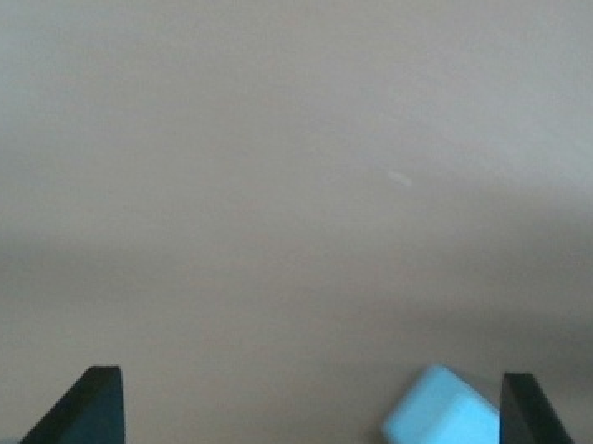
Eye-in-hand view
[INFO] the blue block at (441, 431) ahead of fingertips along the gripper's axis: 24.3 cm
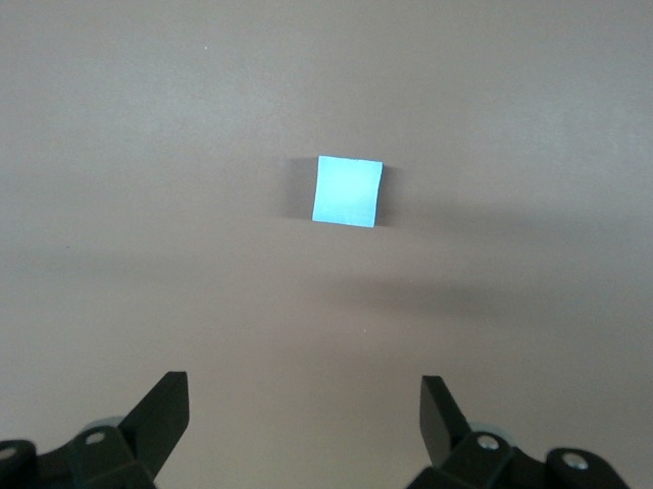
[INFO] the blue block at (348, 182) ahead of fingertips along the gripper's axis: 21.1 cm
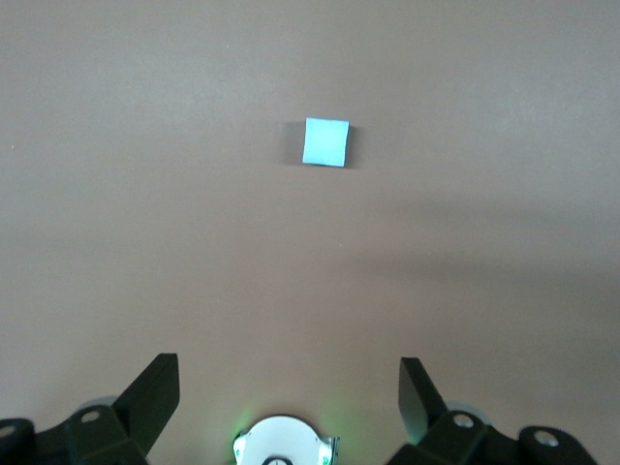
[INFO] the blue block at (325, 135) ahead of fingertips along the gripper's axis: 37.4 cm
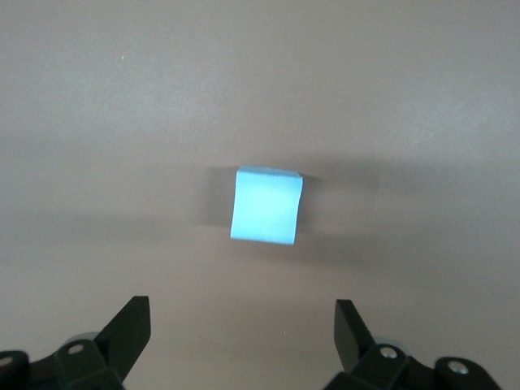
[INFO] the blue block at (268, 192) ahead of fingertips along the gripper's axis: 11.9 cm
